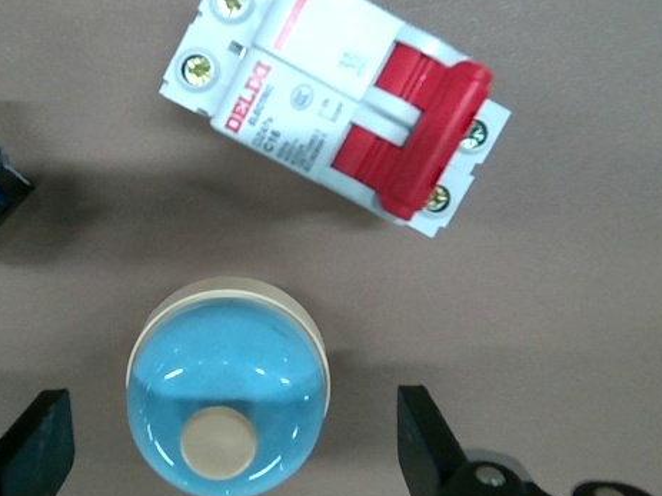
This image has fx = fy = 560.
From where the fingers are now, what move reaches the circuit breaker at pixel (303, 72)? Give all three directions.
Answer:
Right: 17 mm, up: 90 mm, back: 48 mm.
